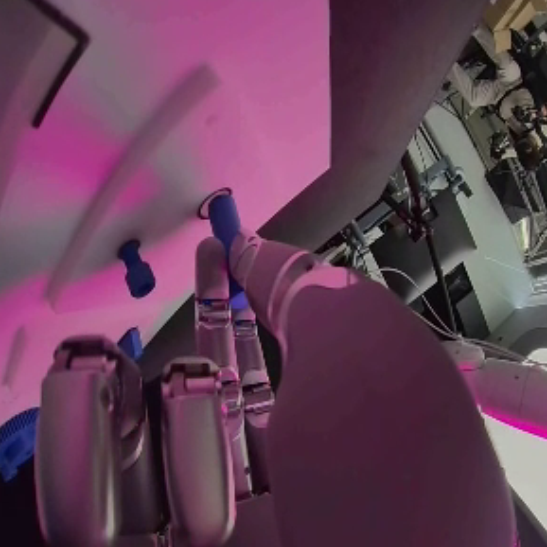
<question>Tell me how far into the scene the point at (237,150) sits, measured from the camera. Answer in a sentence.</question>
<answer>From where the picture was taken, the point at (237,150) is about 12.5 cm away.</answer>
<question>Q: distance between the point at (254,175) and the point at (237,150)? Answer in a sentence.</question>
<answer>The distance from the point at (254,175) to the point at (237,150) is 3.0 cm.</answer>
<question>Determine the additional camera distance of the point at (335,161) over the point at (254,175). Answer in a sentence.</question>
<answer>Depth-wise, the point at (335,161) exceeds the point at (254,175) by 8.7 cm.</answer>
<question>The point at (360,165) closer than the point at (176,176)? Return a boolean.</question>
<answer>false</answer>
